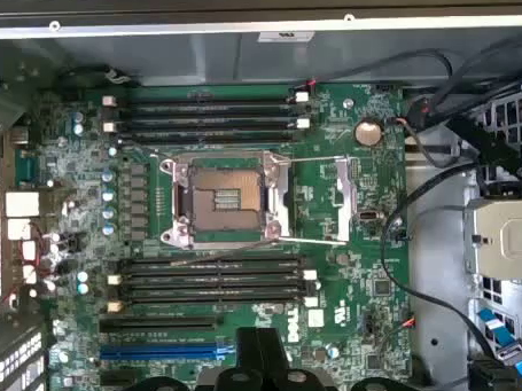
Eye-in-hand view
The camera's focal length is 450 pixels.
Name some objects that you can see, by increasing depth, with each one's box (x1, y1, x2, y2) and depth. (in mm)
1. black cable: [314, 48, 453, 84], 270 mm
2. black cable: [380, 162, 494, 358], 332 mm
3. blue PCIe slot: [100, 343, 234, 361], 345 mm
4. black RAM slot: [99, 315, 218, 333], 350 mm
5. black RAM slot: [119, 261, 299, 276], 352 mm
6. black RAM slot: [124, 274, 299, 290], 353 mm
7. black RAM slot: [120, 134, 294, 147], 359 mm
8. black RAM slot: [120, 126, 298, 141], 359 mm
9. black RAM slot: [122, 120, 294, 134], 359 mm

